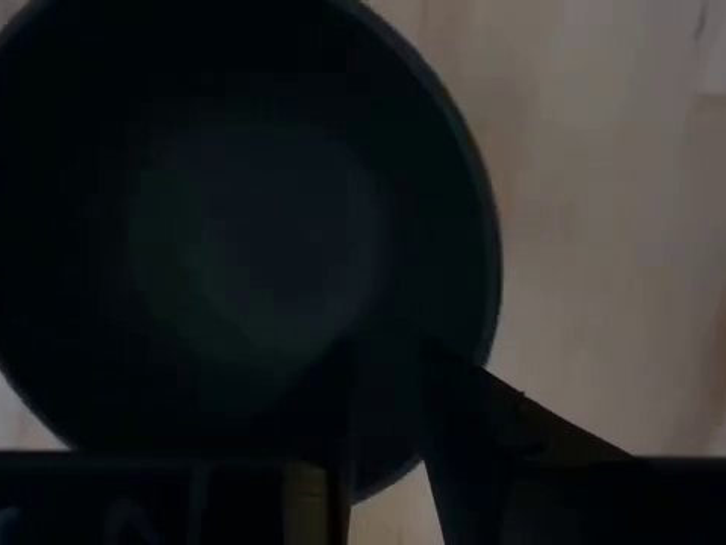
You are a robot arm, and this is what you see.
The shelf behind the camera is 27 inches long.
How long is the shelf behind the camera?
The shelf behind the camera is 27 inches long.
So how far away from us is the single black bowl located at x=210, y=244 in this picture?
7.3in
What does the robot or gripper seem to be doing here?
Possibly reaching for a dark bowl
What's the z-distance of pixel x=661, y=144 from the camera?
6.6in
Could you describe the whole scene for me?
The view looks down on a dimly lit, pale wooden surface with a large, dark, round bowl on it. Dark parts of a gripper cover the bottom of the view and overlap the bowl's lower edge. The inside of the bowl is very dark, and nothing can be made out in it.
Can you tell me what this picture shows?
A dark round bowl sits on a light wooden surface, seen from above with dark gripper parts along the bottom edge.
